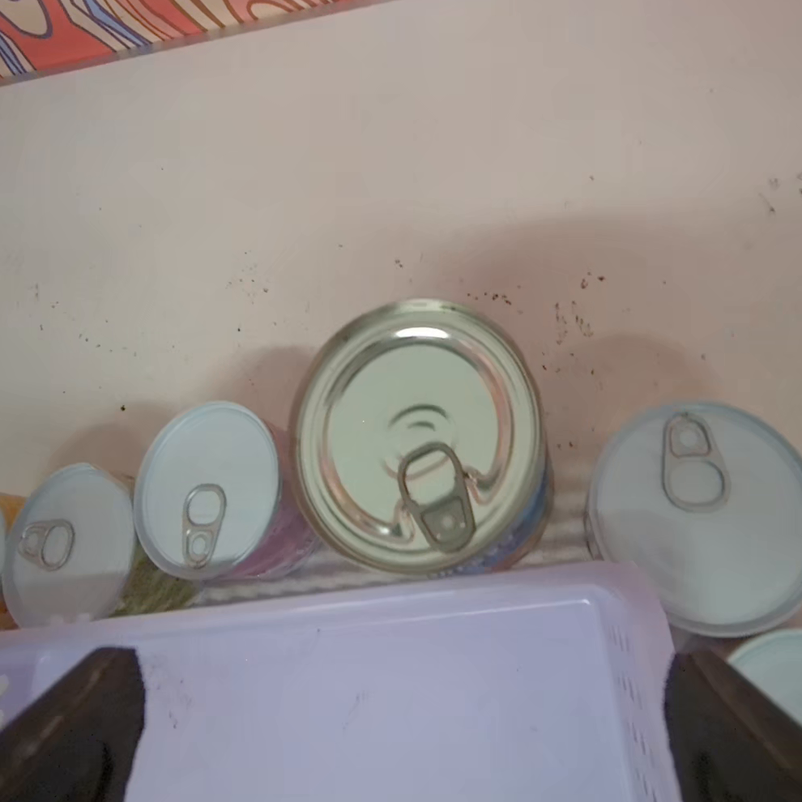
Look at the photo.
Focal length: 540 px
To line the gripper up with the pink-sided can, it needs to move 87 millimeters left.
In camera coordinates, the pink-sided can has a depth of 242 millimeters.
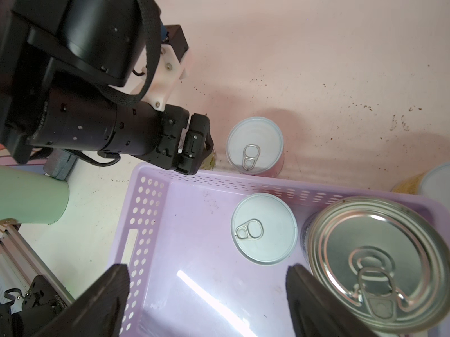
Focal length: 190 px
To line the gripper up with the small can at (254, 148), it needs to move 57 millimeters right.
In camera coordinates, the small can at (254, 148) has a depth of 253 millimeters.
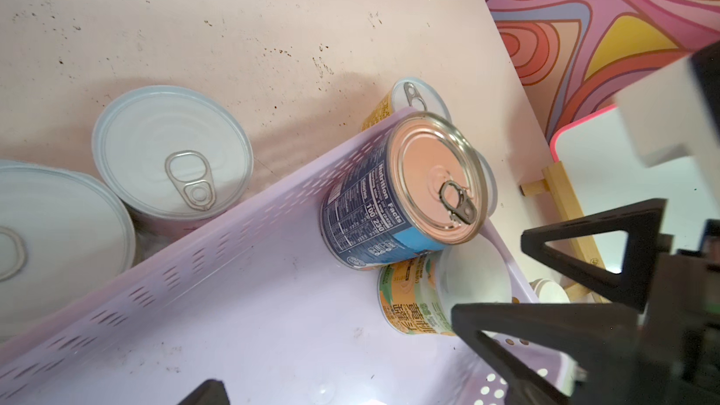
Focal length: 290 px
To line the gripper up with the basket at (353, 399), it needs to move 9 millimeters left.
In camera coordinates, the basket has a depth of 238 millimeters.
